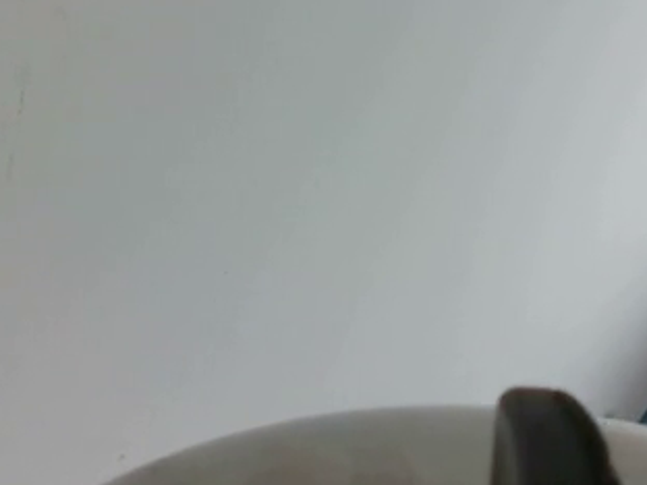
Q: Where along the depth axis is pixel <216, 276>, counting from the camera? Round it.
A: About 23 inches
Q: Which of these two is further from the camera: pixel <467, 69>, pixel <459, 384>?
A: Pixel <459, 384>
Q: Give me the range from the camera to pixel <430, 164>. Round it.
A: About 27 inches
Q: Estimate depth: pixel <40, 42>. Round it.
A: About 17 inches
Q: Is pixel <264, 117> at a shallower depth than pixel <480, 189>?
A: Yes
Q: What's the length of the vector from pixel <480, 189> to pixel <467, 69>? Round it.
A: About 4 inches
Q: What is the true 3D distance from pixel <216, 276> to pixel <40, 42>? Round it.
A: About 7 inches
Q: How far apart, point to point, are pixel <459, 384> and pixel <264, 117>? Round it.
A: About 15 inches
